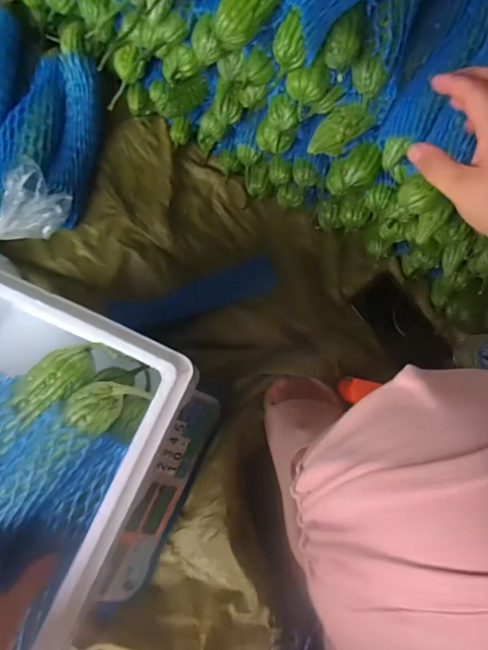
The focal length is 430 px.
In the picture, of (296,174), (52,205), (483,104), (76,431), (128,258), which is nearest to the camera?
(483,104)

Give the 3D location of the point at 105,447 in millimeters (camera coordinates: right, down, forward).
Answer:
(-129, 114, 404)

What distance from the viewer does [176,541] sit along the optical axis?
0.590m

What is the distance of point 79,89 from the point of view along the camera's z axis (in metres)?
0.621

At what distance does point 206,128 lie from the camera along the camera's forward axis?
2.018ft

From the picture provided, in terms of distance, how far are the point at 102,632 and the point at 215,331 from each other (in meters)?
0.424

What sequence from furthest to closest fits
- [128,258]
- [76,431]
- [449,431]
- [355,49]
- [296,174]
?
1. [128,258]
2. [296,174]
3. [355,49]
4. [76,431]
5. [449,431]

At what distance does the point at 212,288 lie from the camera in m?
0.628

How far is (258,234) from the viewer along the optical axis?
65.8cm

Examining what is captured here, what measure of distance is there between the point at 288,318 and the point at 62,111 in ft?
1.459

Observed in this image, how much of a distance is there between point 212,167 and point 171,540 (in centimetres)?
55.3

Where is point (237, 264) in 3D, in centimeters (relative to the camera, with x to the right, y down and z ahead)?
(-1.0, -9.0, 64.4)

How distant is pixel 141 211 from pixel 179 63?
215mm

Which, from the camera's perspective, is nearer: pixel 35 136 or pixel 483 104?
pixel 483 104

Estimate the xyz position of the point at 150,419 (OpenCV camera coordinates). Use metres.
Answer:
(-0.080, 0.080, 0.368)

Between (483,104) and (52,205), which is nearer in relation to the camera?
(483,104)

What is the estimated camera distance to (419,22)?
507 mm

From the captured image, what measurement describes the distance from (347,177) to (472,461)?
0.436 metres

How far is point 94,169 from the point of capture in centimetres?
66.3

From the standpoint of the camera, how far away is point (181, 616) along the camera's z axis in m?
0.551

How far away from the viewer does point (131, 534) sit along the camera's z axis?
0.545 metres

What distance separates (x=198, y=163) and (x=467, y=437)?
610 mm
